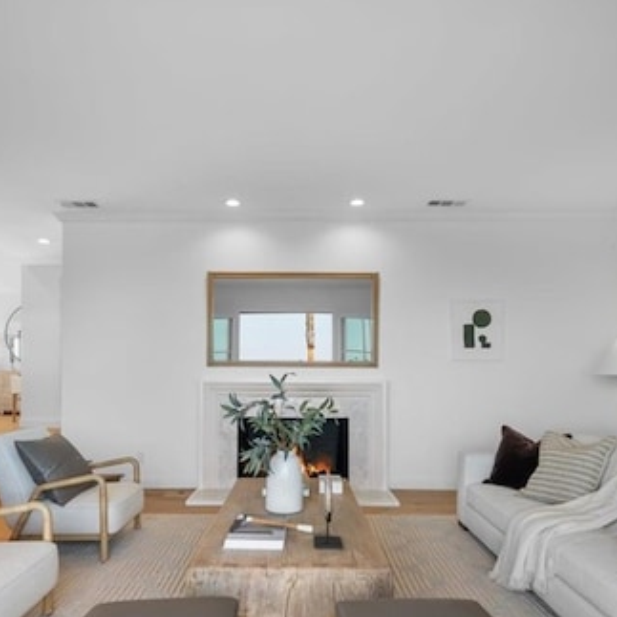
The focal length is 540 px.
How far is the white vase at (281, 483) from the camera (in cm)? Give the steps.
Endpoints: (285, 450), (283, 515)
True size ≈ 33.9 cm
Apparent size = √((285 - 283)² + (515 - 450)²) = 65 px
Depth = focal length × true size / apparent size = 540 × 33.9 / 65 = 281.6 cm
